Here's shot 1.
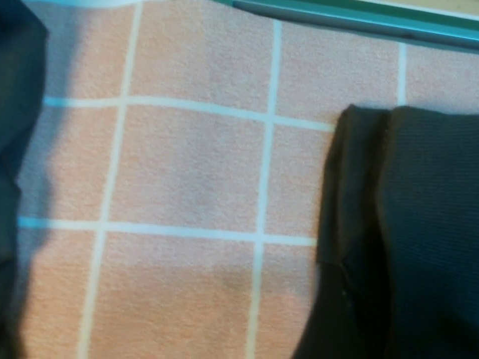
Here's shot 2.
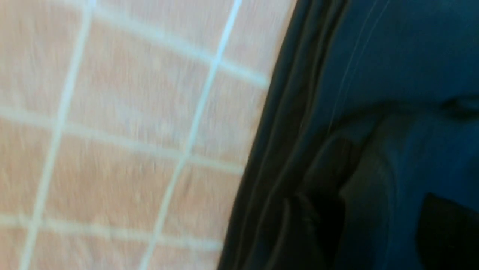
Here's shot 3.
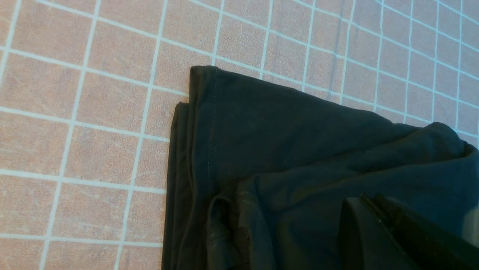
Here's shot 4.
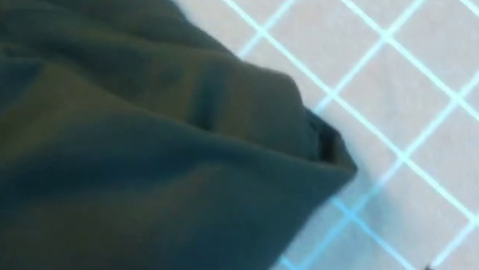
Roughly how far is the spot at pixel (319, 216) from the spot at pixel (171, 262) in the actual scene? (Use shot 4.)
Close to 8.4 cm.
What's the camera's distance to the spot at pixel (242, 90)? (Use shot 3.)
Depth: 29.4 cm.
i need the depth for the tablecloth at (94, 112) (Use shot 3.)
24.4 cm from the camera.
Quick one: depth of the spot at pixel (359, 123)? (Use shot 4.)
I'd estimate 35.5 cm.
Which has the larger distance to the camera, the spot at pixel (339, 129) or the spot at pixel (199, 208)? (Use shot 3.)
The spot at pixel (339, 129) is more distant.
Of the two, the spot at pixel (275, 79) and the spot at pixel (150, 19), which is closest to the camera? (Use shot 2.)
The spot at pixel (150, 19).
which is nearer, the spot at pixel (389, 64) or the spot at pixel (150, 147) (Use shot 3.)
The closer one is the spot at pixel (150, 147).
